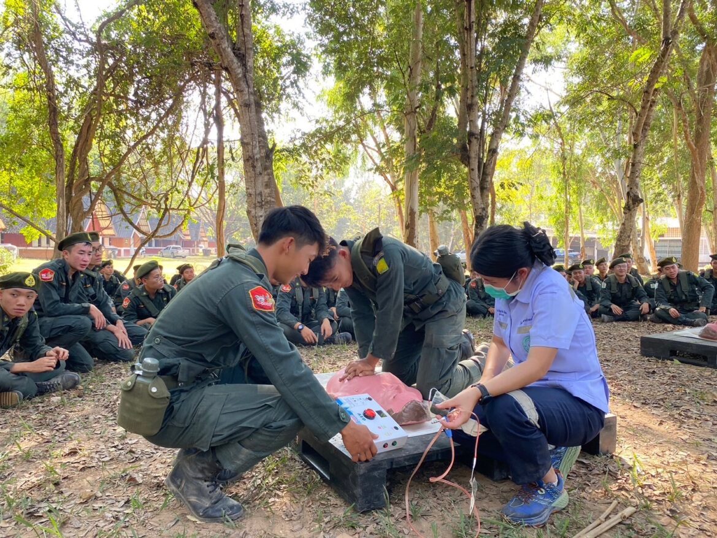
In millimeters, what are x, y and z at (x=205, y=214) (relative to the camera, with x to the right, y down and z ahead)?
(-11516, -4098, 36977)

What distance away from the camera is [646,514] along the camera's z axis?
2243 millimetres

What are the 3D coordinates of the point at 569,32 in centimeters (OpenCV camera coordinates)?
(480, -538, 1119)

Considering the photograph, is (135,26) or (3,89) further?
(3,89)

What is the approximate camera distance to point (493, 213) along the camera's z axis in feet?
43.9

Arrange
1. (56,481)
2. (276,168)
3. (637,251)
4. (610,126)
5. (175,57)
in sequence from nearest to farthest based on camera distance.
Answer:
1. (56,481)
2. (175,57)
3. (276,168)
4. (610,126)
5. (637,251)

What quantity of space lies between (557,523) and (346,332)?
4713 millimetres

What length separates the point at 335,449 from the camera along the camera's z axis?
2.39 meters

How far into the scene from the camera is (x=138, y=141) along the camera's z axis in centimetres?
966

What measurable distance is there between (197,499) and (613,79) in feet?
38.8

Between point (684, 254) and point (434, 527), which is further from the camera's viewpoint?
point (684, 254)

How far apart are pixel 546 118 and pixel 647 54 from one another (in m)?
2.17

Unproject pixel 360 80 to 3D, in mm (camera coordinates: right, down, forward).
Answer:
(39, -3954, 10336)

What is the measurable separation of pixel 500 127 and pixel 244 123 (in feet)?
14.4

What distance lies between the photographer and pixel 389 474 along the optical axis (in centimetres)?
262

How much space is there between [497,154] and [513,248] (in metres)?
6.48

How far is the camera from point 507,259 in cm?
219

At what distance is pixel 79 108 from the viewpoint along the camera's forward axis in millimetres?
9582

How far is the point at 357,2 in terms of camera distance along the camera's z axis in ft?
30.5

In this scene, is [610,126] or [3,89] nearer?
[3,89]

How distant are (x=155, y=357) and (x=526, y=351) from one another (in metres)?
1.72

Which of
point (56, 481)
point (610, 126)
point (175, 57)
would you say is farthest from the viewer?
point (610, 126)

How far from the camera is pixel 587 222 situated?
135 ft
